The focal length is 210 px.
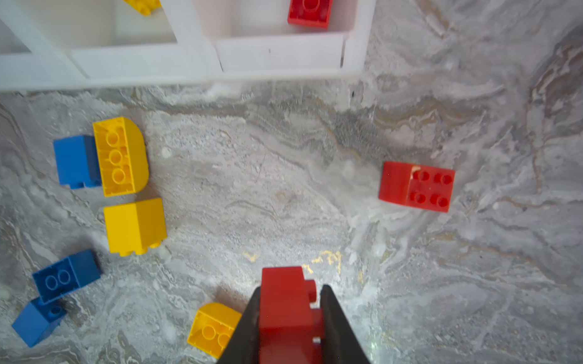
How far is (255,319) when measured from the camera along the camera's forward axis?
7.4 centimetres

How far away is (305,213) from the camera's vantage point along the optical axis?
19.7cm

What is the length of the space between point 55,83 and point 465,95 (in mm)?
350

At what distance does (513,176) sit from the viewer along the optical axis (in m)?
0.17

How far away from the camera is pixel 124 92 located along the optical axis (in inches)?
8.26

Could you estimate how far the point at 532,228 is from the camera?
6.91 inches

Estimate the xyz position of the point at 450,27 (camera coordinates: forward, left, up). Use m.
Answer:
(0.173, -0.132, 0.119)

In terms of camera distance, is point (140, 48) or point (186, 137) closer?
point (140, 48)

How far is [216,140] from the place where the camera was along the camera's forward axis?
0.20m

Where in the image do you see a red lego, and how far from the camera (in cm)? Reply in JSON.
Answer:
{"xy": [285, 306], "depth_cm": 7.9}

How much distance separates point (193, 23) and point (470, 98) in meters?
0.22

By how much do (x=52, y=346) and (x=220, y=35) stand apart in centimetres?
36.0

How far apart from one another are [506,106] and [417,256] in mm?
137

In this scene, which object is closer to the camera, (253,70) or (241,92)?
(253,70)

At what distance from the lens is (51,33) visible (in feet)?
0.50

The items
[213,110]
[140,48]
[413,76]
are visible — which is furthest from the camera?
[213,110]

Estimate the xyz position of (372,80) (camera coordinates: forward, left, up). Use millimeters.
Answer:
(182, -70, 83)

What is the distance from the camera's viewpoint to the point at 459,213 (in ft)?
0.59
